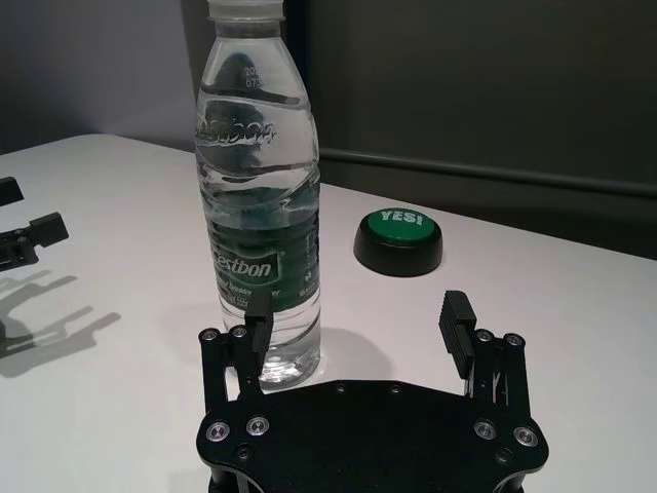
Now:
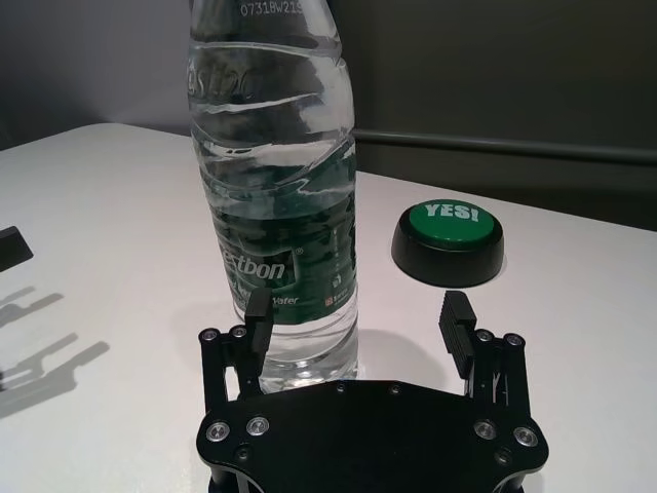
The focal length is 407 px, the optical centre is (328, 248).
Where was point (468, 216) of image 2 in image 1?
[414, 220]
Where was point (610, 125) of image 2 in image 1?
[549, 154]
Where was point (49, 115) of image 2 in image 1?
[45, 123]
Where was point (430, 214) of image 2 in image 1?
[384, 218]
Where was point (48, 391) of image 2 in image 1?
[73, 347]
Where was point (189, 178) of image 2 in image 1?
[181, 185]
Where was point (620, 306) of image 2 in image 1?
[526, 292]
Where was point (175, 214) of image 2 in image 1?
[170, 215]
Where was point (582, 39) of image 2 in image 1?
[525, 81]
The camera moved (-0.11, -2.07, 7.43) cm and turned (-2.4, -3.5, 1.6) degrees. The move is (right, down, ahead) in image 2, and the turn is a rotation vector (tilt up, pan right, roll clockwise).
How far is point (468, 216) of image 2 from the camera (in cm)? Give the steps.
Match in image 1: (414, 220)
Lens distortion: small
With the camera's turn undone = (414, 220) rotated by (2.4, 3.5, -1.6) degrees = (440, 199)
Disparity in x = 440 - 468 = -28 px
Pixels from centre = 440 - 328 = 112 px
Depth = (focal length · move right - pixels from centre · move ahead) / disparity = (407 · (-0.11) - 112 · 7.43) / (-28) = (-44.77 - 832.16) / (-28) = -876.93 / (-28) = 31.3 cm
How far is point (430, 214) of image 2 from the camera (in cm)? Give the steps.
Match in image 1: (384, 218)
Lens distortion: small
With the camera's turn undone = (384, 218) rotated by (2.4, 3.5, -1.6) degrees = (409, 198)
Disparity in x = 409 - 430 = -21 px
Pixels from centre = 409 - 328 = 81 px
Depth = (focal length · move right - pixels from centre · move ahead) / disparity = (407 · (-0.11) - 81 · 7.43) / (-21) = (-44.77 - 601.83) / (-21) = -646.6 / (-21) = 30.8 cm
